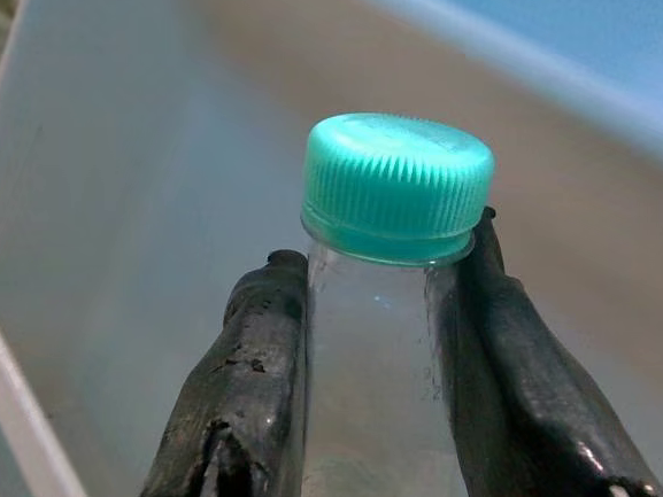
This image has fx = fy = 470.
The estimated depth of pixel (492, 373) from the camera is 6 centimeters.
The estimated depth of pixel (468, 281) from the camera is 8 centimeters.
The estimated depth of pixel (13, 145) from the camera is 20 centimeters.
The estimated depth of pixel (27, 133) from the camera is 20 centimeters.
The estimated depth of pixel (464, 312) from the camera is 7 centimeters.
